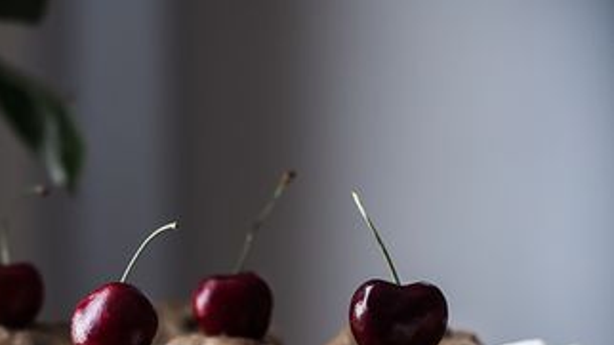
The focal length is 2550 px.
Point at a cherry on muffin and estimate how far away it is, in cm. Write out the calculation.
Location: (239, 288)
Edges: (218, 336), (286, 170)
Size in the image = √((286 − 218)² + (336 − 170)²) = 179 px
True size ≈ 5.4 cm
Distance = focal length × true size ÷ size in the image = 2550 × 5.4 ÷ 179 = 76.9 cm
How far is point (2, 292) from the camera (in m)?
0.785
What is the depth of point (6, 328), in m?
0.794
